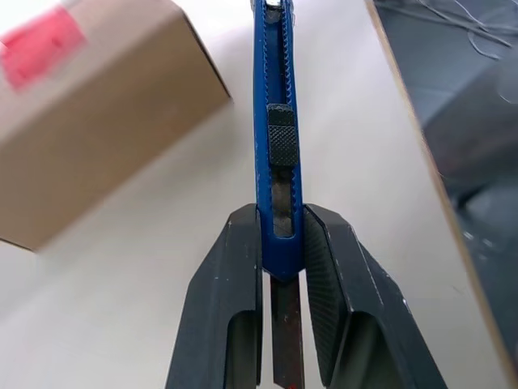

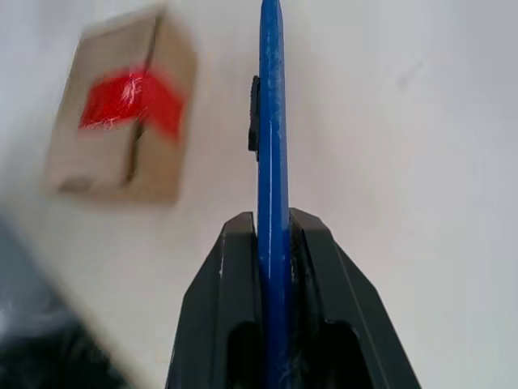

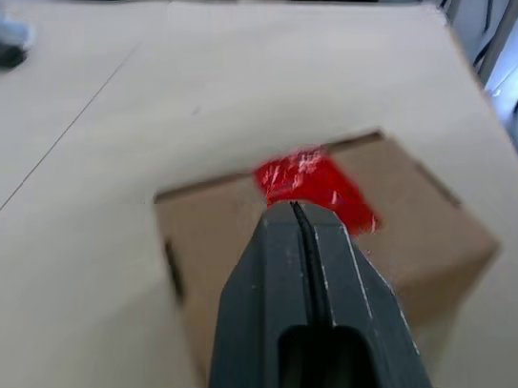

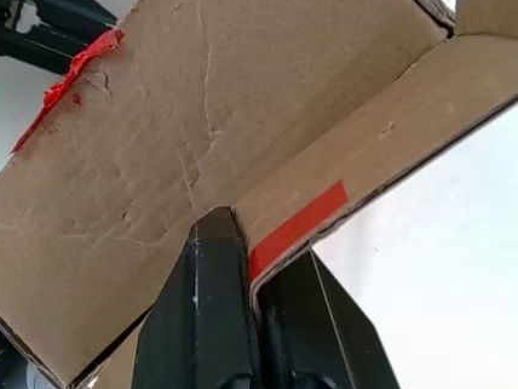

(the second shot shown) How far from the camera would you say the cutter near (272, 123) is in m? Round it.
0.09m, roughly.
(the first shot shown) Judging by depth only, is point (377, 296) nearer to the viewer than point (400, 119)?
Yes.
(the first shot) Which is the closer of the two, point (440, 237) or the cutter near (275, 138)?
It looks like the cutter near (275, 138) is nearer.
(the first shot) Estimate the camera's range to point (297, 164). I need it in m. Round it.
Estimated at 0.10m.
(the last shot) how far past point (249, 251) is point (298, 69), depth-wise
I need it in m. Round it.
0.03m farther.
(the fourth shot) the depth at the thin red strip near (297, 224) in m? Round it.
About 0.07m.
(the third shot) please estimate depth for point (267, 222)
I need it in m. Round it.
Roughly 0.07m from the viewpoint.
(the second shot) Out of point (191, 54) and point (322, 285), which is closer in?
point (322, 285)
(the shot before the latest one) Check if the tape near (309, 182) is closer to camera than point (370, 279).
No.
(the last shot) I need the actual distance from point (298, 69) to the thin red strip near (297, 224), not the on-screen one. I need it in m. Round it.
They're about 0.04m apart.
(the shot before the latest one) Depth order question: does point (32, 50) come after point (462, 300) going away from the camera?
Yes.
